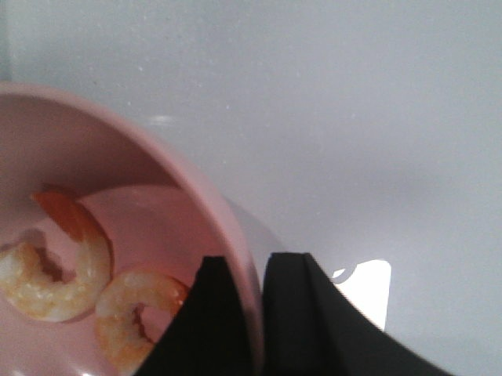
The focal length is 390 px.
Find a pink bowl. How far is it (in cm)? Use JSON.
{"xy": [165, 217], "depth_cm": 15.0}
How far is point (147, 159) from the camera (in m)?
0.14
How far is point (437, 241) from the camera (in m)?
0.15
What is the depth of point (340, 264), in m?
0.16
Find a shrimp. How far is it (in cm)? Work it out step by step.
Location: (126, 348)
Opposite edges: (104, 353), (159, 273)
Apparent size = sqrt((159 - 104)^2 + (353 - 273)^2) = 97 px
Actual size ≈ 3.7 cm
Distance = focal length * actual size / apparent size = 390 * 3.7 / 97 = 14.9 cm
